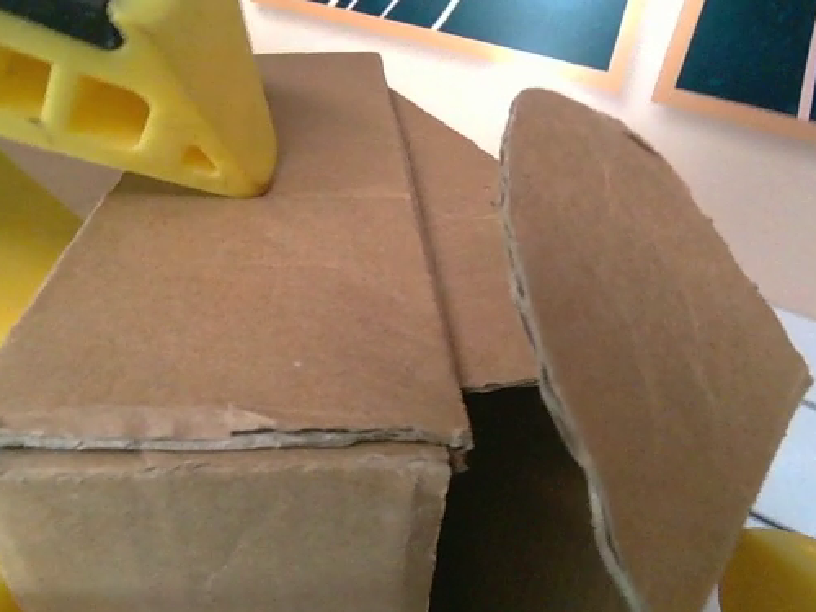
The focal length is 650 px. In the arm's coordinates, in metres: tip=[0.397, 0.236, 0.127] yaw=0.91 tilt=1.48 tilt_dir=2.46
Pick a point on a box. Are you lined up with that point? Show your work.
Box: pixel (226, 478)
Where the gripper would land if lowered straight down: (397, 567)
Error right in the image ≈ -0.021 m
Error up in the image ≈ -0.019 m (measured parallel to the ground, though from here the point appears above the landing spot)
Image right, in the arm's axes = (cos(yaw), sin(yaw)) = (cos(0.91), sin(0.91)) = (0.614, 0.790)
Image up, in the arm's axes = (-sin(yaw), cos(yaw)) = (-0.790, 0.614)
Move = error right × image right + error up × image up = -0.021 × (0.614, 0.790) + (-0.019) × (-0.790, 0.614) = (0.002, -0.028) m
New position = tip + move = (0.397, 0.236) + (0.002, -0.028) = (0.399, 0.208) m
Distance to move = √(0.002² + (-0.028)²) = 0.028 m
Lined up (within 0.02 m)? 0.028 ≥ 0.02, so no
